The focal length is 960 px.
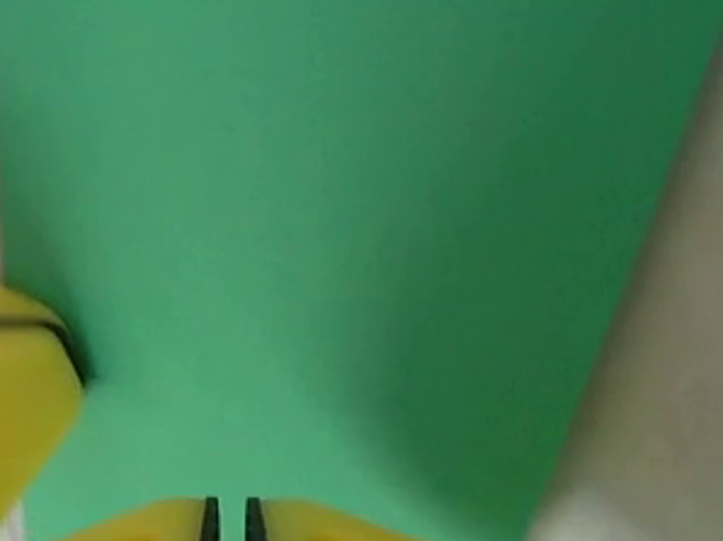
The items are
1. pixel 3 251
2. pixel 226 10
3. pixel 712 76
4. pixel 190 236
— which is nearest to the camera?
pixel 712 76

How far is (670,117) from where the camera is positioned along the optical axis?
0.075 meters

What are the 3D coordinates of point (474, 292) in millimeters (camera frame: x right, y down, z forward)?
(10, 2, 94)

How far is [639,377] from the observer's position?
0.286 feet

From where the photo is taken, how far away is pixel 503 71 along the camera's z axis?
0.082 meters

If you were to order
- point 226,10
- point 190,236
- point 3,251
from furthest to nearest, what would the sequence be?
point 3,251 > point 190,236 > point 226,10

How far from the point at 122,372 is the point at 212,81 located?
0.056m

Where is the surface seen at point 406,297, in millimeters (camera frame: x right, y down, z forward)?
(4, 3, 100)

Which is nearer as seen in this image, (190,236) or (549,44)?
(549,44)

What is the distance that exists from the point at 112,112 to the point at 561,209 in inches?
2.36

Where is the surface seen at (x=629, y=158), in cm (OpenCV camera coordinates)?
(2.1, -0.9, 7.9)

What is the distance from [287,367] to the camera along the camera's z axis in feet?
0.383

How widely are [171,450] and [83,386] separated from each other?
2.0cm

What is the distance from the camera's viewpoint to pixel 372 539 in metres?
0.082

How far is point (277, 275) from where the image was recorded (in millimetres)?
111

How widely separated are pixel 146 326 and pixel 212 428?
0.017 m

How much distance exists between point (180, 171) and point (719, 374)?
0.205ft

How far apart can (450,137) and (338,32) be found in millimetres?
15

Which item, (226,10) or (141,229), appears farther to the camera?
(141,229)

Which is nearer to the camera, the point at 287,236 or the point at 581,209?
the point at 581,209

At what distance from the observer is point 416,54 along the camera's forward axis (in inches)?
3.39

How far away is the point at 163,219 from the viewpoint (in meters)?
0.120

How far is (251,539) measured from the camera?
8.7cm
